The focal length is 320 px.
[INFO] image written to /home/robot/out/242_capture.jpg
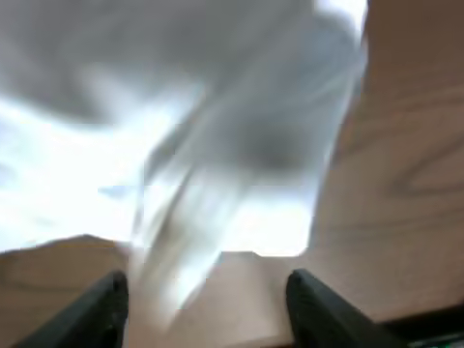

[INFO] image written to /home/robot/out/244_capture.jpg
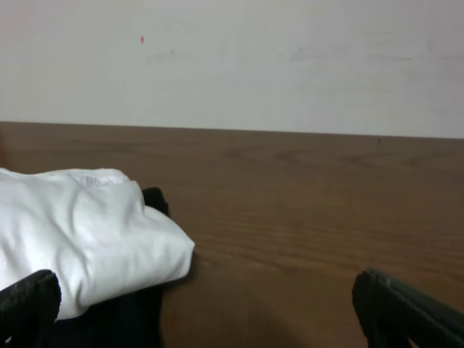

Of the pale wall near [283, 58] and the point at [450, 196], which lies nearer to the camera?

point at [450, 196]

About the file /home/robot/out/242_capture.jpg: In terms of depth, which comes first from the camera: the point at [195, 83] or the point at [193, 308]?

point at [195, 83]

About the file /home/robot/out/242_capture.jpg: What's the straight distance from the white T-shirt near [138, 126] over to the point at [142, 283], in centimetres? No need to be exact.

13

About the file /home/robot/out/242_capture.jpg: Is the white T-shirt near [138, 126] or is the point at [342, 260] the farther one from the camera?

point at [342, 260]

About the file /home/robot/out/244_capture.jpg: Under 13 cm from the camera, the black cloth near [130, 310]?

No

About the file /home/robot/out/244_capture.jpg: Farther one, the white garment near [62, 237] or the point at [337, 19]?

point at [337, 19]

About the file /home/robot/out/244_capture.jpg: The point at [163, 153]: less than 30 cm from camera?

No

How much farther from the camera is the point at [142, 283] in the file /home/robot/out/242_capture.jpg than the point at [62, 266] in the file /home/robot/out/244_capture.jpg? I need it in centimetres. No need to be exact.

4

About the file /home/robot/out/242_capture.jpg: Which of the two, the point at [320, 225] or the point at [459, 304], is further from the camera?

point at [459, 304]

